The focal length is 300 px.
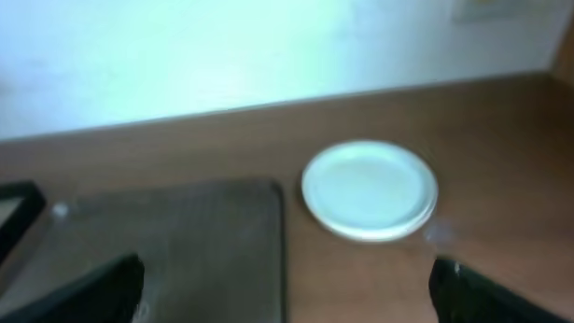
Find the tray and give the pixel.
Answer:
(175,244)

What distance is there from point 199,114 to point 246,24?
23.5 centimetres

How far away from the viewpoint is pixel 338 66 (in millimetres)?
663

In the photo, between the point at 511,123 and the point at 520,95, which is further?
the point at 520,95

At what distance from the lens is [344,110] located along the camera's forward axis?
2.119 ft

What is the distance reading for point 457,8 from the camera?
588mm

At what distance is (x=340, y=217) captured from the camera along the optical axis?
0.42 meters

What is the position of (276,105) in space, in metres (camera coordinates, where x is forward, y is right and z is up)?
(0.698, -0.024, 0.128)

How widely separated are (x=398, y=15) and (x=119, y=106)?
646mm

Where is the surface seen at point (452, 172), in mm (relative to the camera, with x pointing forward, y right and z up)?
(471, 257, -17)

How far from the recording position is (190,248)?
0.42m

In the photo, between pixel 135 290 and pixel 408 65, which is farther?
pixel 408 65

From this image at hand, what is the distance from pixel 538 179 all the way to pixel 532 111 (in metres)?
0.19

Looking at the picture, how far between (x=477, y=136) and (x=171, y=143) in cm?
58.7

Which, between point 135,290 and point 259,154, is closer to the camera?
point 135,290

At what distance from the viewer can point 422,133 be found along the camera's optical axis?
0.55m

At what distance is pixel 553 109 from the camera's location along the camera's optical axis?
55.6 centimetres

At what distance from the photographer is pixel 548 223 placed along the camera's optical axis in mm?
382
